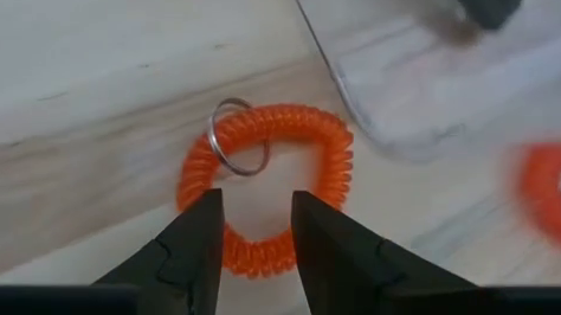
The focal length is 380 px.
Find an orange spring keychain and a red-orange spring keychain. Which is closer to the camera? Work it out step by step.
Orange spring keychain: pixel (550, 158), depth ≈ 13.5 cm
Red-orange spring keychain: pixel (257, 126), depth ≈ 11.1 cm
Depths: 11.1 < 13.5
Answer: red-orange spring keychain
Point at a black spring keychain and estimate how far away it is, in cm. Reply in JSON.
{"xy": [490, 4], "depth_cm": 13.8}
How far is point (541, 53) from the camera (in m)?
0.143
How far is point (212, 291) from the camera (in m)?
0.084
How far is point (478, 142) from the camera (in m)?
0.130
